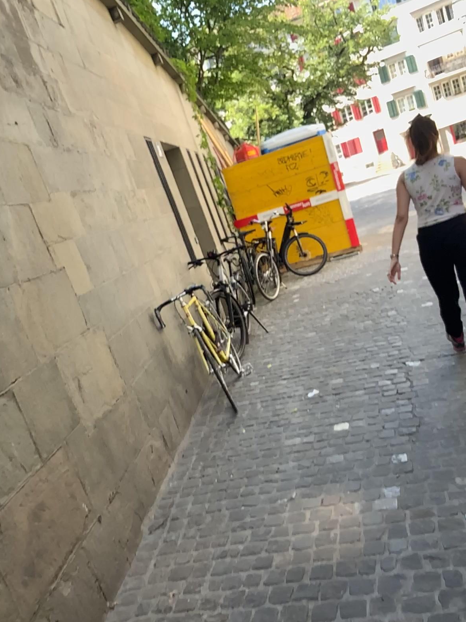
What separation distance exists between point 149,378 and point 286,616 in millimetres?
2083

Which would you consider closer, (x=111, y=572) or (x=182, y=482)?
(x=111, y=572)

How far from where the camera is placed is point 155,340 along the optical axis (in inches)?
176

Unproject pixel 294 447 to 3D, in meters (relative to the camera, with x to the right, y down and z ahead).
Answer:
(0.36, 0.79, 3.69)

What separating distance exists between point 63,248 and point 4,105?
0.76m

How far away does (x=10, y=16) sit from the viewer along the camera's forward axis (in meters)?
3.85

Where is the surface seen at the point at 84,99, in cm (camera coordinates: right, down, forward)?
(-113, -160, 486)

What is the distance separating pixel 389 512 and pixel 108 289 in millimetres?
2057

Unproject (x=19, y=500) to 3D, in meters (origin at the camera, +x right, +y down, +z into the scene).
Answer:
(-0.76, 0.67, 2.26)

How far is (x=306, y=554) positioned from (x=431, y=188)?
7.60 ft

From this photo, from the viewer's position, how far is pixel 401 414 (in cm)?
374

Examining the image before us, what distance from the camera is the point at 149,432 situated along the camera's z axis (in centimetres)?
375

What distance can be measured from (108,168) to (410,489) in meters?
3.11

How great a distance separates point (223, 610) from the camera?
2353 mm

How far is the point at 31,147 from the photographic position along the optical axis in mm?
3391

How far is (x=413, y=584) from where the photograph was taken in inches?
87.2

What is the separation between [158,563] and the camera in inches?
111

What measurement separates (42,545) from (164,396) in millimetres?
1999

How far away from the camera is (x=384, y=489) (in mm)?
2926
